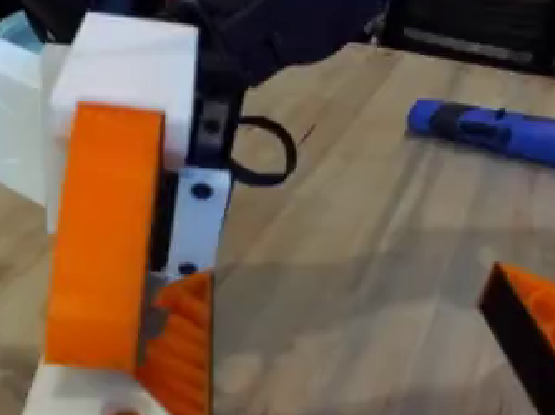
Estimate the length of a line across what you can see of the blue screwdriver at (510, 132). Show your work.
Real span ~ 4.3 cm
Edges: (506, 155), (514, 113)
Span in the image = sqrt((514 - 506)**2 + (155 - 113)**2) = 43 px
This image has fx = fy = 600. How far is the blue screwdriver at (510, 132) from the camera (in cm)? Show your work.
Depth = focal length * real span / span in the image = 600 * 4.3 / 43 = 60.0 cm
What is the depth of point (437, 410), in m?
0.36
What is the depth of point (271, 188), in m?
0.57
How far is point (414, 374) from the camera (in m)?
0.39
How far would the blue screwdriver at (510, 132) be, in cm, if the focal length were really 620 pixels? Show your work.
Depth = focal length * real span / span in the image = 620 * 4.3 / 43 = 62.0 cm
